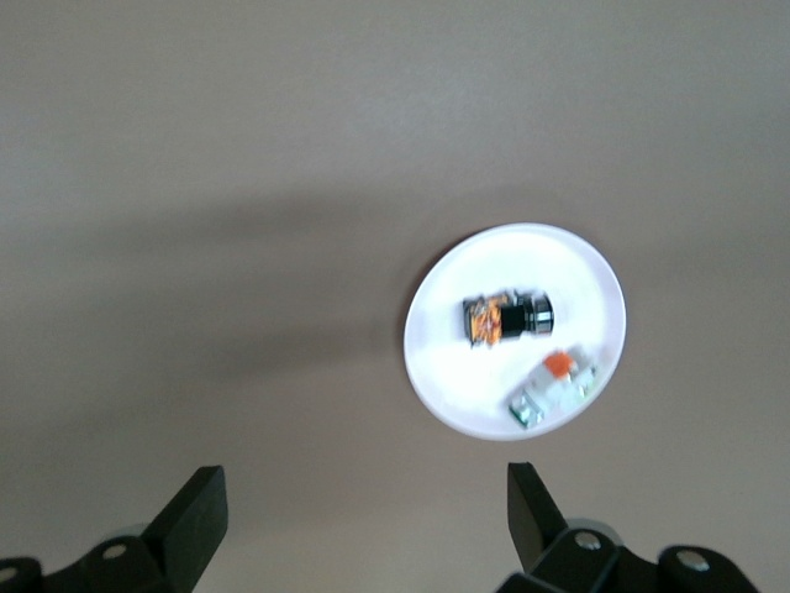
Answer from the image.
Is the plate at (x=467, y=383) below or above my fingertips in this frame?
above
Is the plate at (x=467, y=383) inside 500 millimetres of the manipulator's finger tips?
yes
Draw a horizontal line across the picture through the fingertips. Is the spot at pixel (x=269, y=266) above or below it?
above
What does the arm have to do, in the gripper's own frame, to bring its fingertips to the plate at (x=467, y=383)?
right by 73 millimetres, down by 42 millimetres and forward by 243 millimetres
